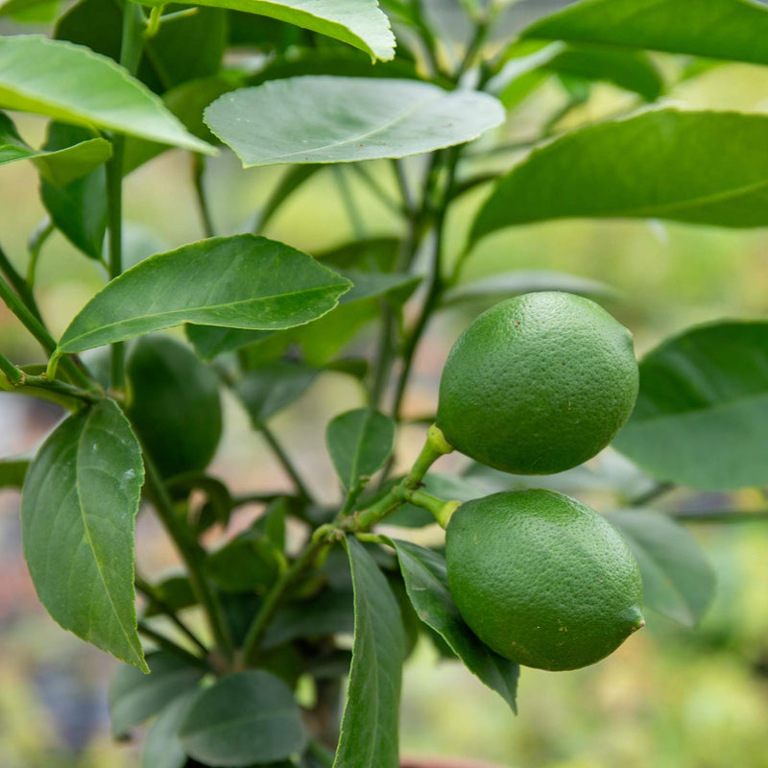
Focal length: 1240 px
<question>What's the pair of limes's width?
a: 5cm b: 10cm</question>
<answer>a: 5cm</answer>
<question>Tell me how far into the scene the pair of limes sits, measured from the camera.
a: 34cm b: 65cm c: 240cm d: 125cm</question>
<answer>a: 34cm</answer>
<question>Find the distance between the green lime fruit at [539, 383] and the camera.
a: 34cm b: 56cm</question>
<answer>a: 34cm</answer>
